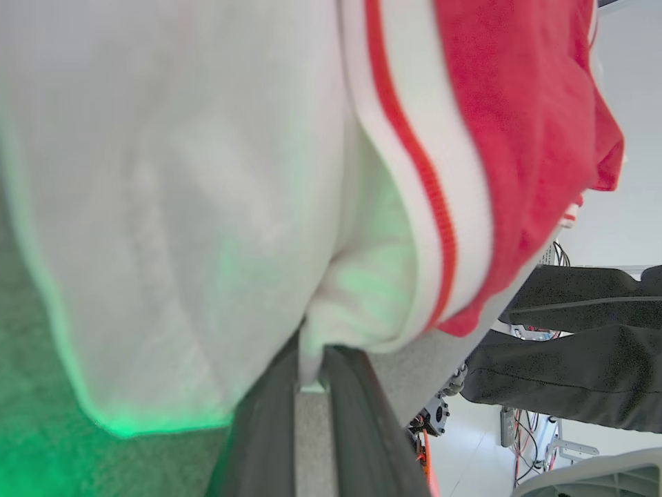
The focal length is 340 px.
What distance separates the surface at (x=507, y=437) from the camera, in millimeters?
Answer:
Approx. 1227mm
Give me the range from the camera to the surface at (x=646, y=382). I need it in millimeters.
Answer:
Approx. 621mm
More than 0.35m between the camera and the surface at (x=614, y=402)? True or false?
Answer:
True
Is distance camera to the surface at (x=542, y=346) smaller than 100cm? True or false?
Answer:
True
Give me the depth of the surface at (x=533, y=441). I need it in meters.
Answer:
Approx. 1.390m
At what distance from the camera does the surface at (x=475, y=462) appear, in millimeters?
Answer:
Approx. 1016mm
